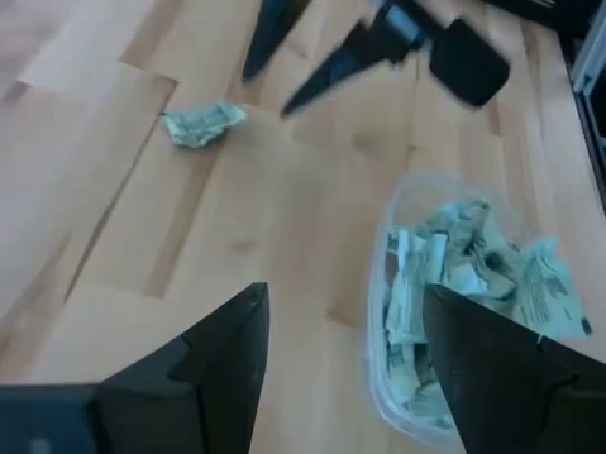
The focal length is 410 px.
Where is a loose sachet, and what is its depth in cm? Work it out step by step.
Pixel: (203, 123)
Endpoints: (168, 133), (245, 116)
Span in the image = √((245 - 168)² + (133 - 116)²) = 79 px
True span ≈ 5.2 cm
Depth = focal length × true span / span in the image = 410 × 5.2 / 79 = 27.0 cm
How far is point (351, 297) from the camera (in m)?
0.243
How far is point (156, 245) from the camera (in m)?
0.226
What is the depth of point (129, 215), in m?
0.230
